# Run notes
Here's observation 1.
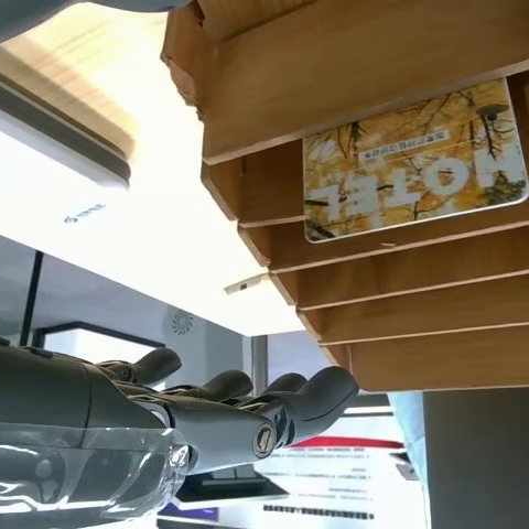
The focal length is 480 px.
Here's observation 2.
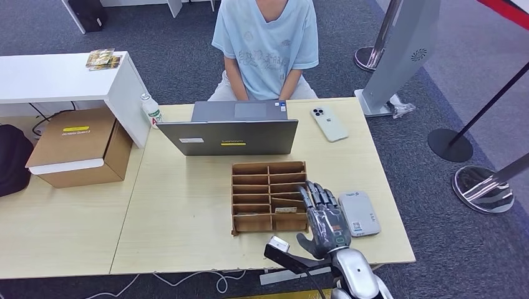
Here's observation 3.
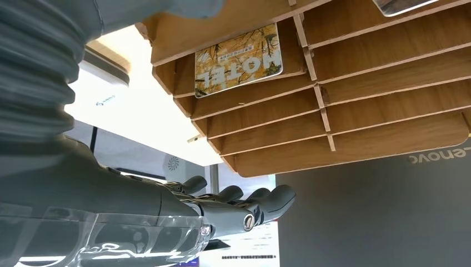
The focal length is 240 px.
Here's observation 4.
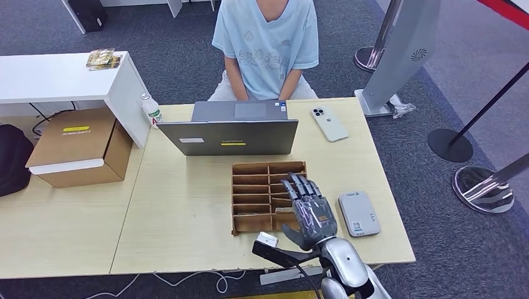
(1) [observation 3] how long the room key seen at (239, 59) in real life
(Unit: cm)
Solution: 5.5 cm, roughly.
